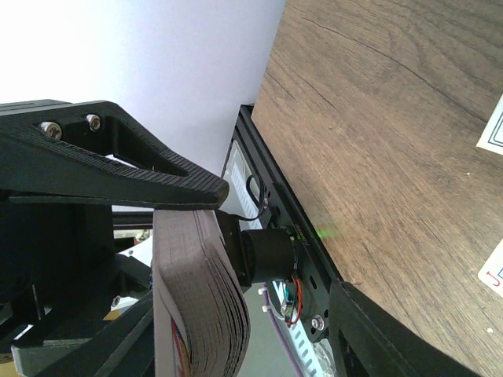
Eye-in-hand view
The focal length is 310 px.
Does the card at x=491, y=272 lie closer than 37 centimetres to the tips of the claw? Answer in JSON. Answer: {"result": true}
